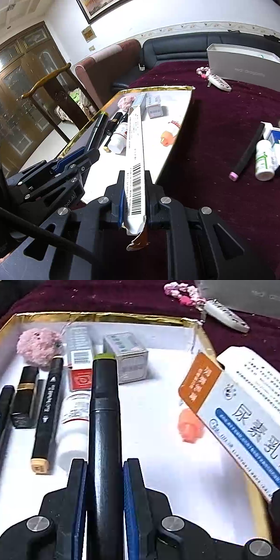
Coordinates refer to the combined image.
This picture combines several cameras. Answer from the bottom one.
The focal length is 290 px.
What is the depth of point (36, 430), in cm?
22.8
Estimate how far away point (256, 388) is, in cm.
12.0
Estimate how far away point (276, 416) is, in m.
0.109
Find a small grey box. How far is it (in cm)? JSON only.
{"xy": [126, 357], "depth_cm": 28.0}
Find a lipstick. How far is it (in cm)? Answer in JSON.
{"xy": [24, 396], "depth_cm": 25.6}
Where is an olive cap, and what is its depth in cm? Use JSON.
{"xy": [105, 407], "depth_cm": 13.4}
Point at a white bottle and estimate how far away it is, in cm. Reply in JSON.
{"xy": [74, 416], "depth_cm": 21.2}
